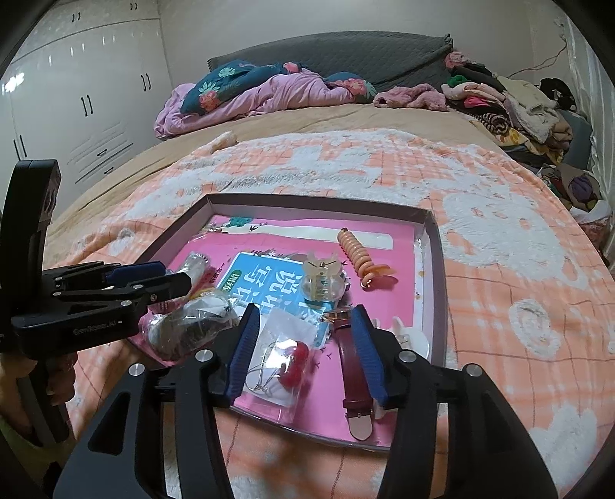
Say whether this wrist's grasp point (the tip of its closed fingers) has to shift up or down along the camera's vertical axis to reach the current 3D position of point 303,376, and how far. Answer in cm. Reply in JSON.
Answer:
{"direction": "down", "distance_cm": 4.7}

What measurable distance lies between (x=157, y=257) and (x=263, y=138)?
0.58 metres

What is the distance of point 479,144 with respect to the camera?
1.727 feet

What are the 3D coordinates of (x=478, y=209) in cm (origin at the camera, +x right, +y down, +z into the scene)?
(26.0, -6.4, 28.1)

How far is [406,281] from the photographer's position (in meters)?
0.21

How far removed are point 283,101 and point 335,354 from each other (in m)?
1.39

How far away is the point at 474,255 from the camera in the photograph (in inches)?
8.43

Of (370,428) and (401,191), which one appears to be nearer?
(370,428)

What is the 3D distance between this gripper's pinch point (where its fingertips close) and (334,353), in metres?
0.06

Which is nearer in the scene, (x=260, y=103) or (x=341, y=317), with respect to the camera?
(x=341, y=317)

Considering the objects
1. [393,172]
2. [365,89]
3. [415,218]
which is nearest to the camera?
[415,218]

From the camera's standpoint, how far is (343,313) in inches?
6.12

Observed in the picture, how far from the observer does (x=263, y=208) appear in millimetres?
305

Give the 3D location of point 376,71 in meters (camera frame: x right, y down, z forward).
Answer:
(0.536, -1.370, 1.337)

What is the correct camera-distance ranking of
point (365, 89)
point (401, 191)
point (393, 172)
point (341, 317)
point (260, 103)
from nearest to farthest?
point (341, 317)
point (401, 191)
point (393, 172)
point (365, 89)
point (260, 103)

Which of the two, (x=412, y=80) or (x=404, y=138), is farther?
(x=412, y=80)

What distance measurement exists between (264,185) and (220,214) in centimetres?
10.1

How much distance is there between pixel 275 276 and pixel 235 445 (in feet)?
0.52

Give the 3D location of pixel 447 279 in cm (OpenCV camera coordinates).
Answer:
(13.7, 2.7, 19.7)

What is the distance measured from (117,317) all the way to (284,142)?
60.7 cm

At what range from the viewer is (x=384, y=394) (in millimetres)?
63

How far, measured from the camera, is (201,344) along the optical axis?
6.04 inches

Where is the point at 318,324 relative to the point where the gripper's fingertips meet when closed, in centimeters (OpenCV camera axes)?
(0.9, 2.2, 5.5)

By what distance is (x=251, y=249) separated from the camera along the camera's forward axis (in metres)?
0.26

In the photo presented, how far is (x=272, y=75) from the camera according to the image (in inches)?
47.30

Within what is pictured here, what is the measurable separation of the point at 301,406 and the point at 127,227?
15.78 inches

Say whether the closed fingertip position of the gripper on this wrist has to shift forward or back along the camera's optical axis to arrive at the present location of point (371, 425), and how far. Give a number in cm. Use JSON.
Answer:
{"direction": "back", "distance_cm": 2.2}
